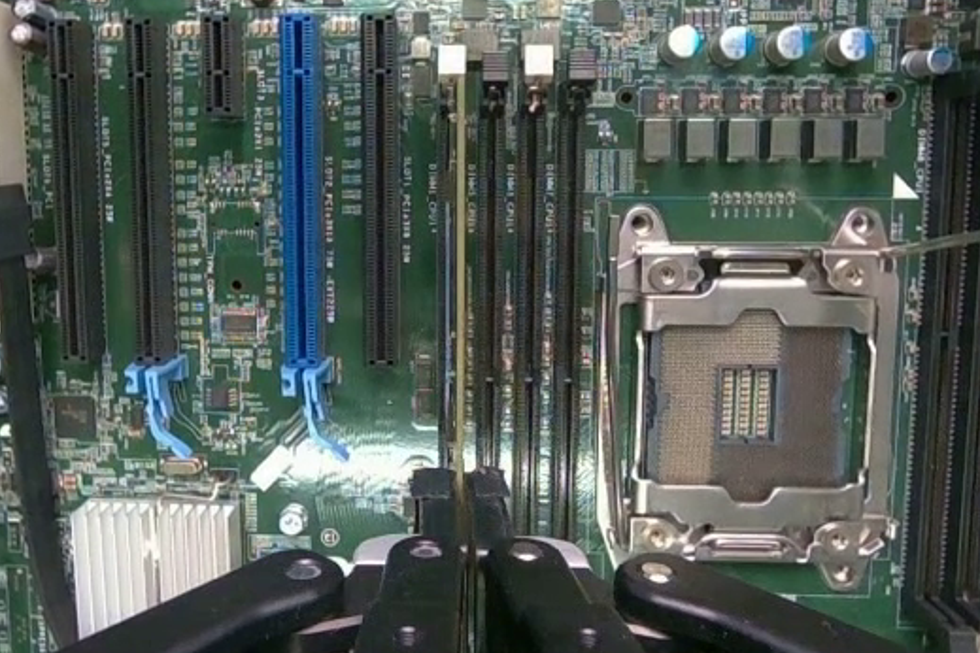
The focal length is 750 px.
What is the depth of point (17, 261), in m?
0.188
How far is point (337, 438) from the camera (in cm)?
20.3
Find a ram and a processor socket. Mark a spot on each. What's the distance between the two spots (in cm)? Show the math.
Ram: pixel (456, 272), depth ≈ 19.4 cm
Processor socket: pixel (750, 401), depth ≈ 19.3 cm
Offset in the image plane ≈ 8.4 cm
Depth offset = 19.4 - 19.3 = 0.1 cm
Distance = √(offset in the image plane² + depth offset²) = √(8.4² + 0.1²) = 8.4 cm
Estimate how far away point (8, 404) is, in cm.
19.7
